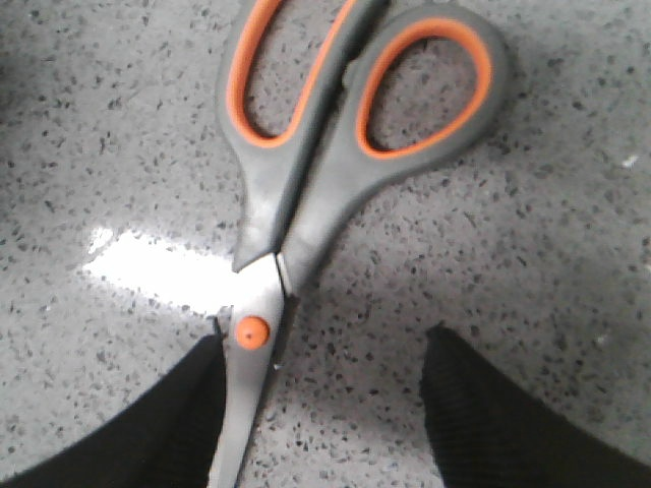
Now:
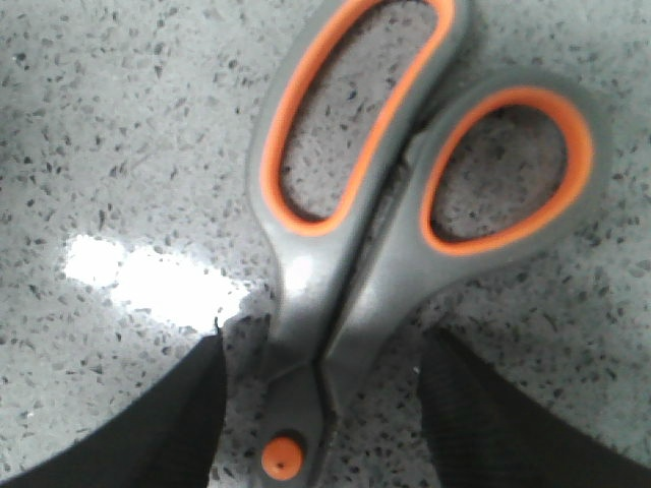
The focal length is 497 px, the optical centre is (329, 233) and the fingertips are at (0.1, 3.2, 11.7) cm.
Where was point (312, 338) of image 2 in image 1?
[272, 234]
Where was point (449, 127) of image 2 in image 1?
[377, 53]
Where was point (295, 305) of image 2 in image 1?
[257, 206]
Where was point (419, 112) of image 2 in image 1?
[356, 45]
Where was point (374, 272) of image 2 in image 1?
[321, 175]
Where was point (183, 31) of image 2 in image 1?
out of view
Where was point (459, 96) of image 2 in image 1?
[385, 27]
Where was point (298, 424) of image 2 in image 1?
[264, 310]
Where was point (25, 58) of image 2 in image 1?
[39, 14]
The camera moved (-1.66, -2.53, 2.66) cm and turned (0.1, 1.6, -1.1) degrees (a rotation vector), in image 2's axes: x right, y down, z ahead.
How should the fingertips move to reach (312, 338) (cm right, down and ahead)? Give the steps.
Match in image 1: (272, 234)
Lens distortion: small
With the camera's turn undone = (272, 234) rotated by (-0.1, -1.6, 1.1) degrees = (258, 234)
Shift in y = 234 - 338 = -104 px
Pixels from centre = 234 - 233 = 1 px
Depth = (focal length * move down - pixels from centre * move ahead) / shift = (497 * (-2.53) - 1 * 2.66) / (-104) = (-1257.41 - 2.66) / (-104) = -1260.07 / (-104) = 12.1 cm
Right of the camera = (x - centre x) * depth / focal length = (312 - 329) * 12.1 / 497 = -0.4 cm
Down from the camera = (y - centre y) * depth / focal length = (338 - 233) * 12.1 / 497 = 2.6 cm
Offset = (right, down, depth) - fingertips = (-0.4, 2.6, 12.1) - (0.1, 3.2, 11.7) = (-0.5, -0.6, 0.4) cm
Would closing now pinch that exact spot? maybe
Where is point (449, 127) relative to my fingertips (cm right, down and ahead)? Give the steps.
Match in image 1: (377, 53)
Lens distortion: small
With the camera's turn undone = (377, 53) rotated by (-0.1, -1.6, 1.1) degrees = (366, 55)
Shift in x = 366 - 449 = -83 px
Pixels from centre = 366 - 329 = 37 px
Depth = (focal length * move right - pixels from centre * move ahead) / shift = (497 * (-1.66) - 37 * 2.66) / (-83) = (-825.02 - 98.42) / (-83) = -923.44 / (-83) = 11.1 cm
Right of the camera = (x - centre x) * depth / focal length = (449 - 329) * 11.1 / 497 = 2.7 cm
Down from the camera = (y - centre y) * depth / focal length = (127 - 233) * 11.1 / 497 = -2.4 cm
Offset = (right, down, depth) - fingertips = (2.7, -2.4, 11.1) - (0.1, 3.2, 11.7) = (2.6, -5.6, -0.6) cm
Would closing now pinch that exact spot? no
